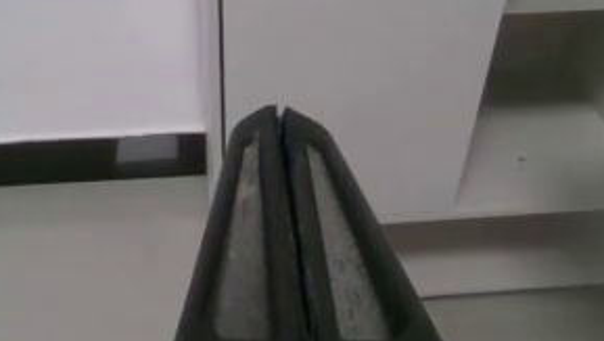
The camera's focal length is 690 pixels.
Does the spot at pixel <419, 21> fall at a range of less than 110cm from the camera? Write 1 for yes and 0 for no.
1
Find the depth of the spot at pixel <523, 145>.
72.7cm.
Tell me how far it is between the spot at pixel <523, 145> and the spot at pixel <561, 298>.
approx 16.6cm
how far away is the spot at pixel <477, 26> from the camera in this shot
Its depth is about 51.6cm.
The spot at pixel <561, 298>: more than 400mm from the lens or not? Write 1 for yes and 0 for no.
1
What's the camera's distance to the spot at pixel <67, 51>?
Somewhere near 69.8cm.
